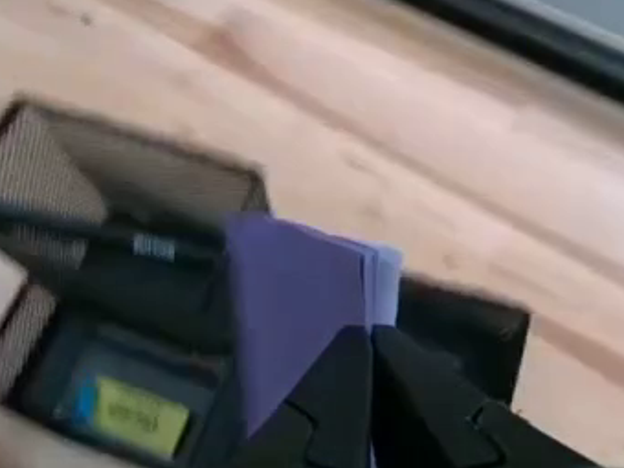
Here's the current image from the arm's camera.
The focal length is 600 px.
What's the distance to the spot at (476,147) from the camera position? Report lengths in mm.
322 mm
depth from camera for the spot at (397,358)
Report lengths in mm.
89 mm
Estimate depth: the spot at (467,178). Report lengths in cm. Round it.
31 cm
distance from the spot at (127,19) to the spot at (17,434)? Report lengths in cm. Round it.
25 cm
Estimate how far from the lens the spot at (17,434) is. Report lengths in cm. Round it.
27 cm
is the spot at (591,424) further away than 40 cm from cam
No
